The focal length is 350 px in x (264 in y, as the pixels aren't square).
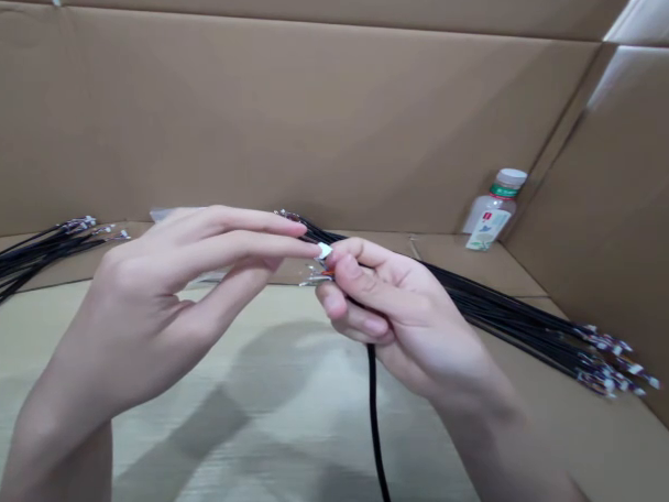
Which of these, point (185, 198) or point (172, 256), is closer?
point (172, 256)

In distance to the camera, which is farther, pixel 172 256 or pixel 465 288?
pixel 465 288

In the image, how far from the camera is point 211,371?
0.43m

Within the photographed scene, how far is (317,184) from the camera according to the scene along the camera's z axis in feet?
1.99

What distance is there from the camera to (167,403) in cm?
40.0

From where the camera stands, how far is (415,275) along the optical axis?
21.9 centimetres

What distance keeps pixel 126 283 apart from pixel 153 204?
54.4 cm

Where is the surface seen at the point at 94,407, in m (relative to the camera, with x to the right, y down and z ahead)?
(-0.094, 0.080, 0.146)

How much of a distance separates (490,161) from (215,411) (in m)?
0.61

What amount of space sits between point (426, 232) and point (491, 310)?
0.24 m

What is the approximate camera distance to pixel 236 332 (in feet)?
1.54

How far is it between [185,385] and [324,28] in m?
0.60

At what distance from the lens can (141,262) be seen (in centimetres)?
13.4

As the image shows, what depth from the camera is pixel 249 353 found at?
452 mm

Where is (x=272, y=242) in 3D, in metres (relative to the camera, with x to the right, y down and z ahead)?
(-0.028, -0.005, 0.155)

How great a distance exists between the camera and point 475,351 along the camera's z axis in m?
0.20

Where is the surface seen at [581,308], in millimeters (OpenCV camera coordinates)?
(352, 102, 555)

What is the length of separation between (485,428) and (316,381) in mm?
247

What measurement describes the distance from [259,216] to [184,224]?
0.119 feet

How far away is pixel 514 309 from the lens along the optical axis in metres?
0.54
